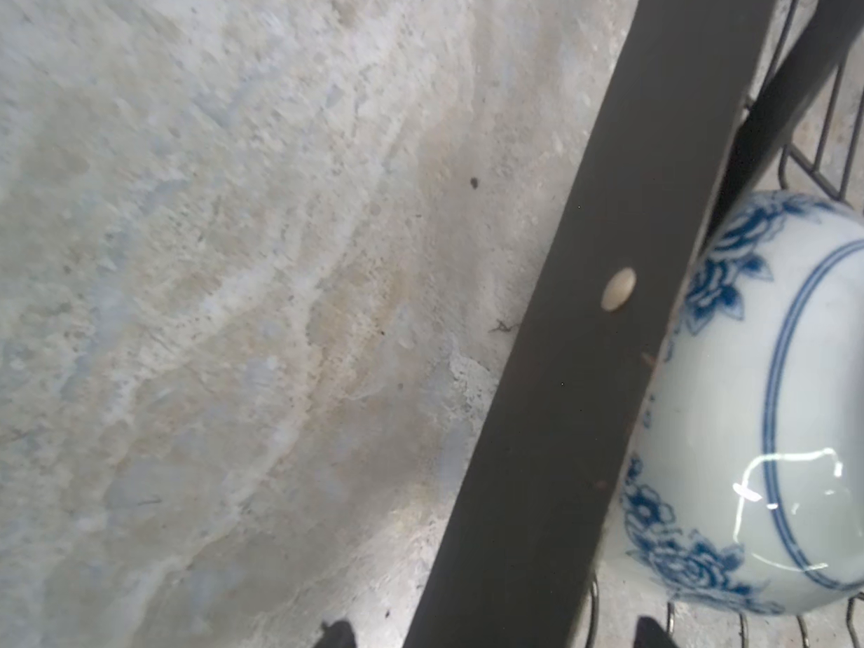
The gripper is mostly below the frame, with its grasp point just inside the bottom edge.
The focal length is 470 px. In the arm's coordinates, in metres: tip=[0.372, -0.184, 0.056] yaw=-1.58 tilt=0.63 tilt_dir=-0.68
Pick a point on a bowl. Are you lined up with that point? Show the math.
Bowl: at (800, 409)
Where the gripper would land if lowered straight down: (425, 567)
Error right in the picture ~ 0.051 m
Error up in the picture ~ 0.044 m
Picture right, in the arm's axes = (cos(yaw), sin(yaw)) = (cos(-1.58), sin(-1.58)) = (-0.009, -1.000)
Picture up, in the arm's axes = (-sin(yaw), cos(yaw)) = (1.000, -0.009)
Move = error right * picture right + error up * picture up = 0.051 * (-0.009, -1.000) + 0.044 * (1.000, -0.009) = (0.044, -0.051) m
Target = tip + move = (0.372, -0.184) + (0.044, -0.051) = (0.416, -0.235) m
Length of the move = sqrt(0.044**2 + (-0.051)**2) = 0.067 m
Lined up (within 0.02 m)? 0.067 >= 0.02, so no
